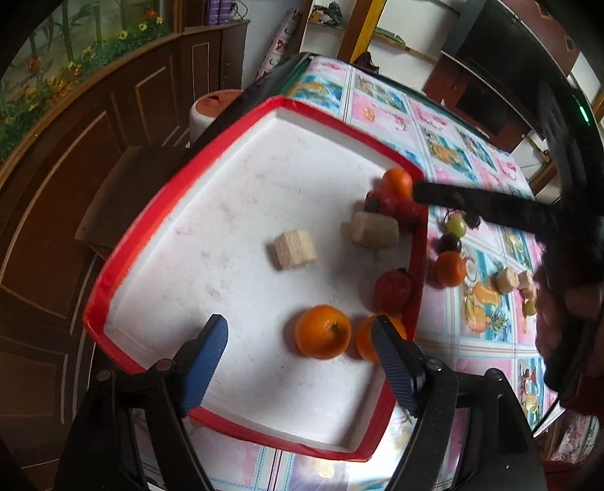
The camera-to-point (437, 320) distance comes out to 18.7 centimeters.
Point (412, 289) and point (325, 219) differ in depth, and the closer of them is point (412, 289).
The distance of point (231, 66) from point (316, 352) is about 160.5 centimeters.
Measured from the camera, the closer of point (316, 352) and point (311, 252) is point (316, 352).
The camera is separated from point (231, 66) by 105.3 centimeters.
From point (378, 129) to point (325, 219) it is 22.3 centimeters.
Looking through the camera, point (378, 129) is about 31.0 centimeters away.
